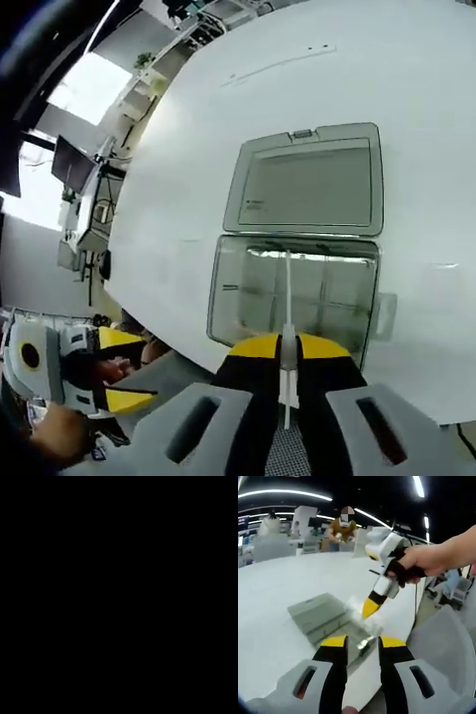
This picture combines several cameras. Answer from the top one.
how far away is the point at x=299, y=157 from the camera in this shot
~21.4cm
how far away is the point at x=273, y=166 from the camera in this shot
~23.0cm
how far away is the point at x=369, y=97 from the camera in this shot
~19.3cm
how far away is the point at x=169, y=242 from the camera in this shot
~38.0cm
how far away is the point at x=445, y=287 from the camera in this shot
~11.4cm
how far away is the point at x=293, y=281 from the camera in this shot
~21.4cm
